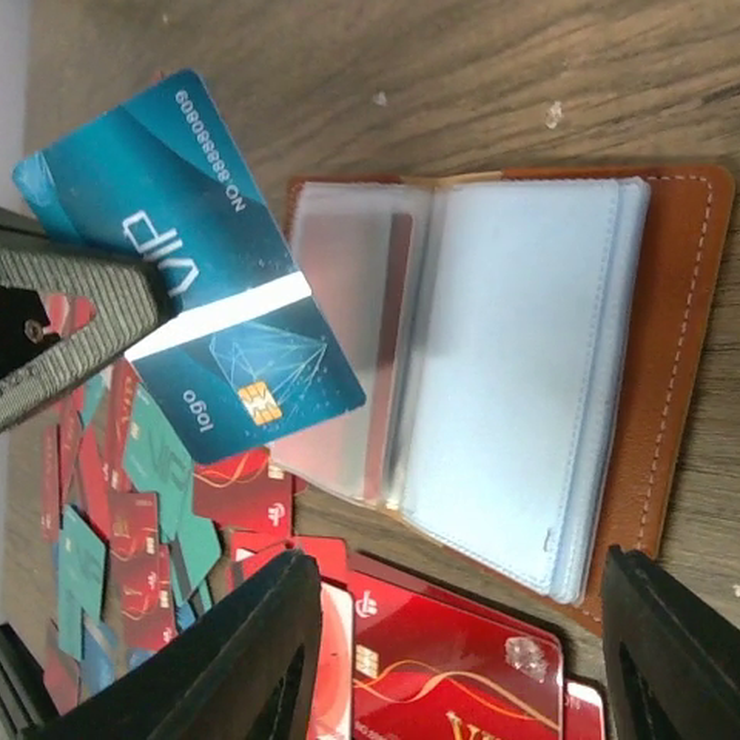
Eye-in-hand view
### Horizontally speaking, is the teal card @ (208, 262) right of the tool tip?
nope

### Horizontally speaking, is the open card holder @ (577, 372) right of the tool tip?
yep

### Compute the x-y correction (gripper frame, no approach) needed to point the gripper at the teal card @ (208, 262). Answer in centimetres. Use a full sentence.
To line the gripper up with the teal card @ (208, 262) in its own frame, it should move 5.9 cm left and 3.5 cm up.

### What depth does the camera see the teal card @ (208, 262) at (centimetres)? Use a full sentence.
The distance from the camera to the teal card @ (208, 262) is 14.1 cm.

